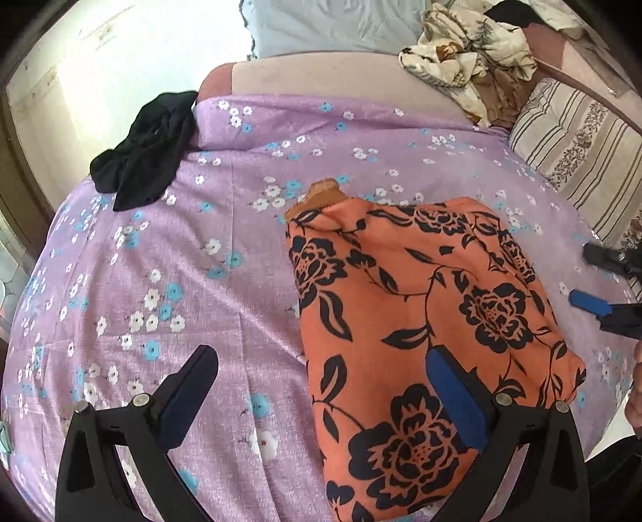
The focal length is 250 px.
Operator: So how far is the crumpled black cloth seen at (x=145, y=148) from point (x=187, y=275)? Tell me briefly.
Robot: About 36.5 cm, straight-line.
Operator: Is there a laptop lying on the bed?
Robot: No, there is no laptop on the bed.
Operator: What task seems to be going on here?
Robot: Folding clothes on a bed
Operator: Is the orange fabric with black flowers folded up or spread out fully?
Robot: It is folded up into a compact bundle.
Operator: From the camera's viewpoint, is the crumpled black cloth seen at (x=145, y=148) closer in than point (x=478, y=441)? (yes/no)
Robot: no
Operator: Camera-to-point (x=187, y=275) range? Answer in a sentence.
Robot: Its depth is about 25.5 cm.
